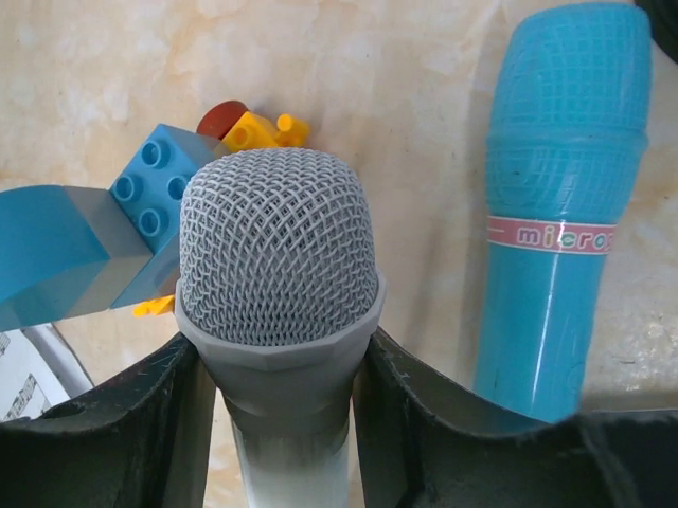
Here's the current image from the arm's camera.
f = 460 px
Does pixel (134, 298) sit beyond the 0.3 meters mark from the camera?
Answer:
No
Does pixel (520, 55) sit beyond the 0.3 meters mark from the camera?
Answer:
No
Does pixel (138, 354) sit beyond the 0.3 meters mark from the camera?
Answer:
No
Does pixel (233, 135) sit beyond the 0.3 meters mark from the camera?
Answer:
No
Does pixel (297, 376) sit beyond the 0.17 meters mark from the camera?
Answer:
No
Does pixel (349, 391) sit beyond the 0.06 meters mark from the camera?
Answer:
Yes
